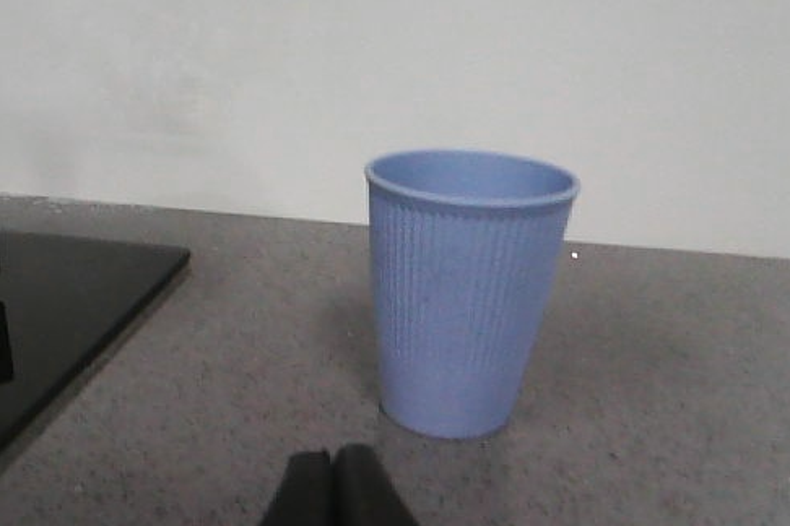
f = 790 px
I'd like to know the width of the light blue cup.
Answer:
around 2.6 inches
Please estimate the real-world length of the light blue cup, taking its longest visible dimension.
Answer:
around 4.8 inches
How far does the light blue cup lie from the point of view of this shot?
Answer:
around 11.3 inches
